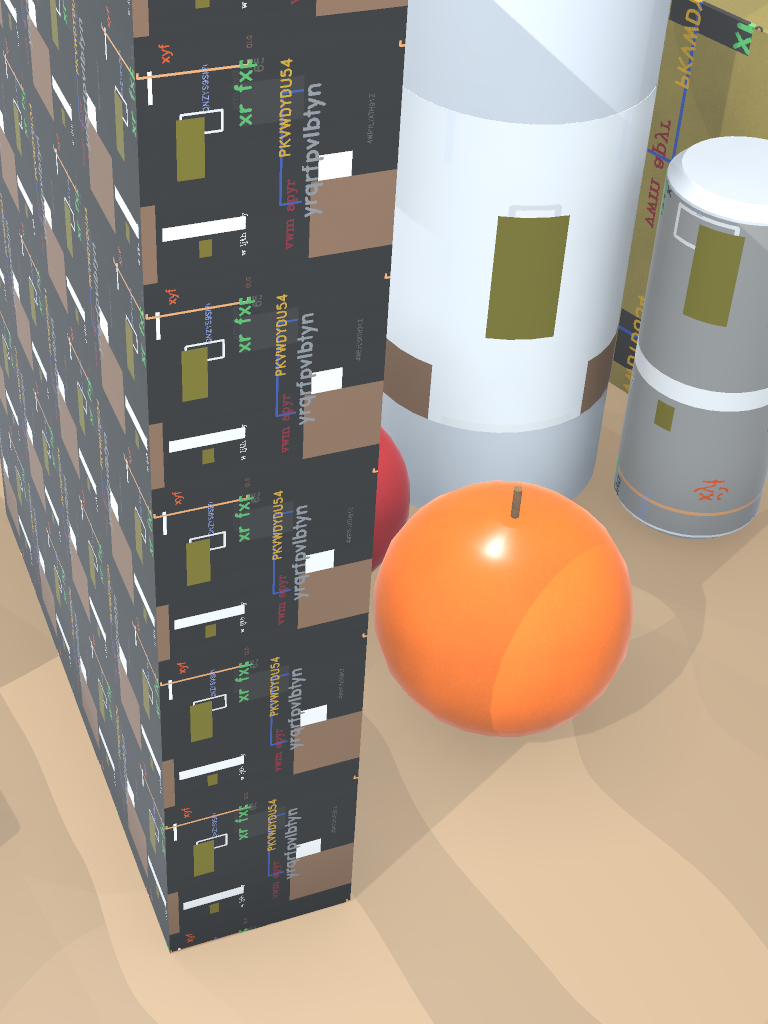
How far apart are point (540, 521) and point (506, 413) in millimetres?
90

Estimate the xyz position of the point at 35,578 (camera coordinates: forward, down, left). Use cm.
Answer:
(57.4, 2.2, 11.4)

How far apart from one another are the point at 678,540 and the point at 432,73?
0.192 metres

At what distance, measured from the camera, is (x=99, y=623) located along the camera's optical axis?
0.472 metres

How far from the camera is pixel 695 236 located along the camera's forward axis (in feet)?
1.800

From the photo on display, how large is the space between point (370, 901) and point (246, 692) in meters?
0.100

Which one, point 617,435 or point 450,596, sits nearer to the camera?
point 450,596

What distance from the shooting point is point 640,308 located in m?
0.664

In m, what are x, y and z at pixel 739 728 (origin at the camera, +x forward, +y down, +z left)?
(0.551, 0.068, -0.112)

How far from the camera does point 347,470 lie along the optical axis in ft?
1.280

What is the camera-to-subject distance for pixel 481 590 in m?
0.498

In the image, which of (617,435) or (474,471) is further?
(617,435)

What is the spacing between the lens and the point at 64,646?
0.543 meters

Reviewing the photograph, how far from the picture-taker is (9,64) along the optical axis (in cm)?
42.7

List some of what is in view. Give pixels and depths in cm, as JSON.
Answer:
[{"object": "can", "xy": [702, 349], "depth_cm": 56.9}]

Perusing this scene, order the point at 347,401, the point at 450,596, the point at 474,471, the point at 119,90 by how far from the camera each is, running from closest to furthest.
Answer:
the point at 119,90
the point at 347,401
the point at 450,596
the point at 474,471

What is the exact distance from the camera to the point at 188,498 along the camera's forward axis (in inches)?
14.86

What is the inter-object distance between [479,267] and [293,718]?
18.6 centimetres
